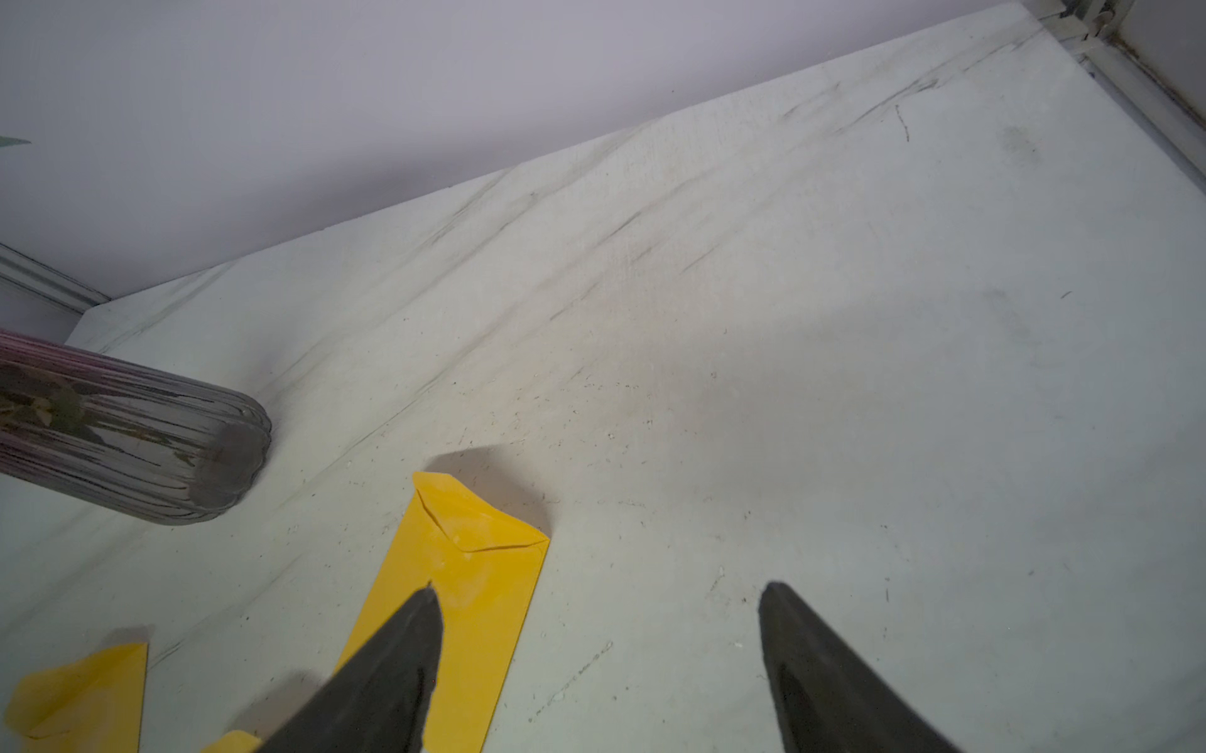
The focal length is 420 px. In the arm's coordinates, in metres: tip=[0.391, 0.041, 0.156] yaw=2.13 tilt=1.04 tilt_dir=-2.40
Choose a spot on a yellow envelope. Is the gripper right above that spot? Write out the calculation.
Yellow envelope: at (462, 547)
Spot straight below the gripper: (683, 629)
Gap right in the image ~ -0.131 m
Gap up in the image ~ 0.041 m
Image right, in the arm's axes = (cos(yaw), sin(yaw)) = (cos(2.13), sin(2.13)) = (-0.531, 0.848)
Image up, in the arm's axes = (-sin(yaw), cos(yaw)) = (-0.848, -0.531)
Move = gap right * image right + gap up * image up = -0.131 * (-0.531, 0.848) + 0.041 * (-0.848, -0.531) = (0.035, -0.133) m
New position = tip + move = (0.391, 0.041) + (0.035, -0.133) = (0.426, -0.092) m
Distance to move = sqrt(0.035**2 + (-0.133)**2) = 0.138 m
Lined up (within 0.02 m)? 0.138 >= 0.02, so no
